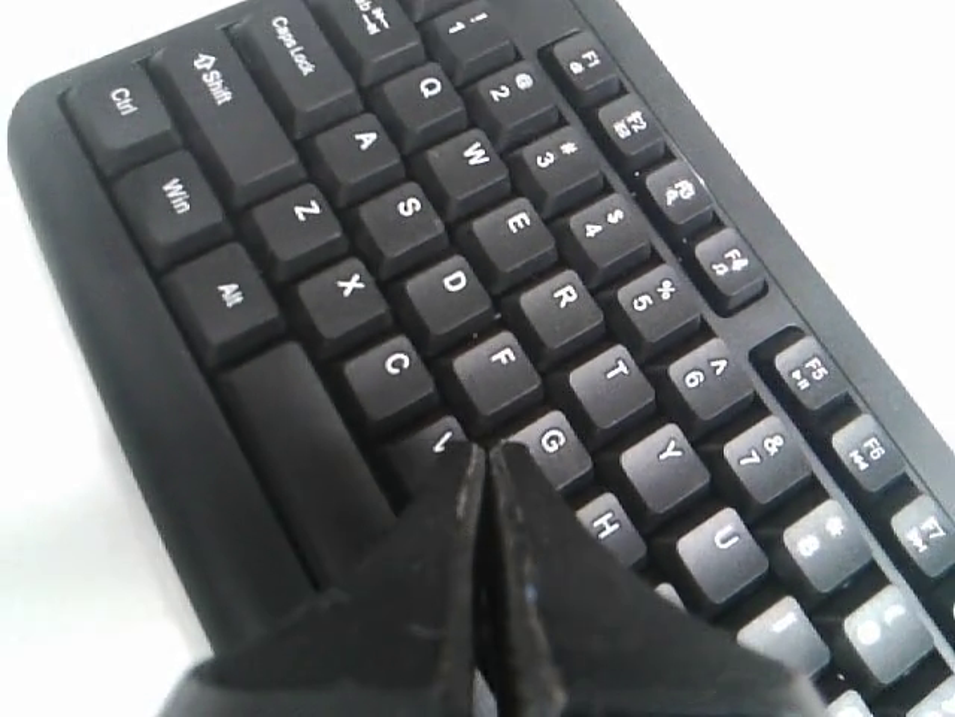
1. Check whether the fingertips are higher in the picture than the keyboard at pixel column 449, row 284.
No
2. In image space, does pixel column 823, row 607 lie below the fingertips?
Yes
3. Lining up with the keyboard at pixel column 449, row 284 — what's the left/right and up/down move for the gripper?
Left: 7 millimeters and up: 29 millimeters
